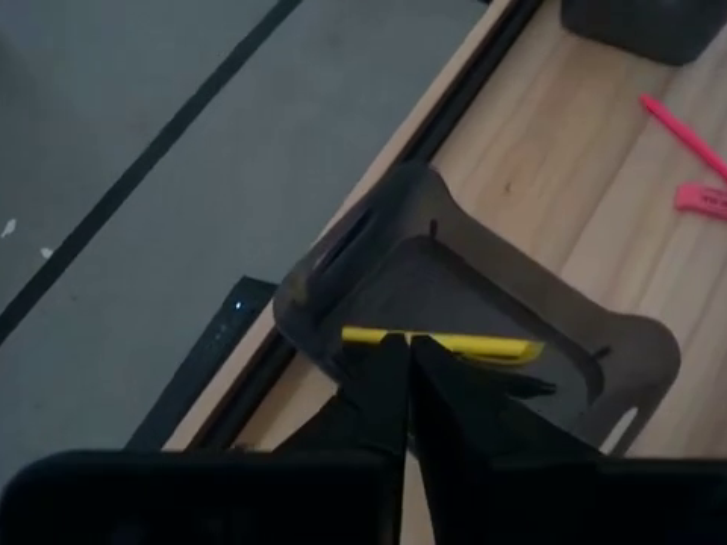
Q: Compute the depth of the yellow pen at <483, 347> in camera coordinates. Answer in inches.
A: 12.8
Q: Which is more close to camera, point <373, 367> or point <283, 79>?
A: point <373, 367>
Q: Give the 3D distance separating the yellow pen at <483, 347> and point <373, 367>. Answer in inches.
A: 10.0
